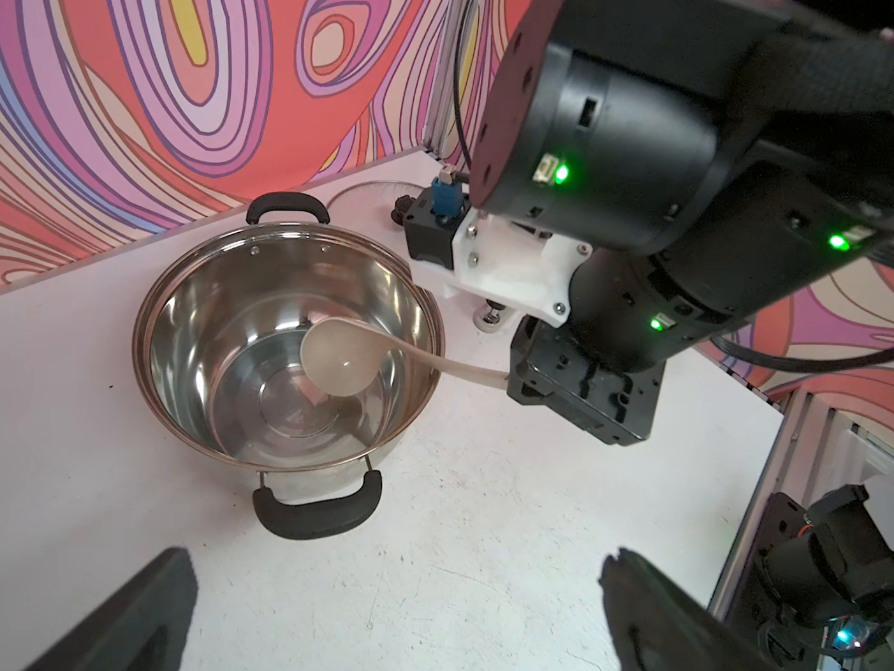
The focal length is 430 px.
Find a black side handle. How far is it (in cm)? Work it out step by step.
Pixel: (331, 516)
Endpoints: (259, 519), (381, 491)
Apparent size = √((381 − 259)² + (519 − 491)²) = 125 px
Actual size ≈ 7.9 cm
Distance = focal length × actual size ÷ apparent size = 430 × 7.9 ÷ 125 = 27.2 cm
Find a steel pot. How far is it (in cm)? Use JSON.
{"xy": [234, 303], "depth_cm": 43.4}
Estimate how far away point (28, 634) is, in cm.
30.8
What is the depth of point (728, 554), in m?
0.436
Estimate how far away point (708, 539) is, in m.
0.441
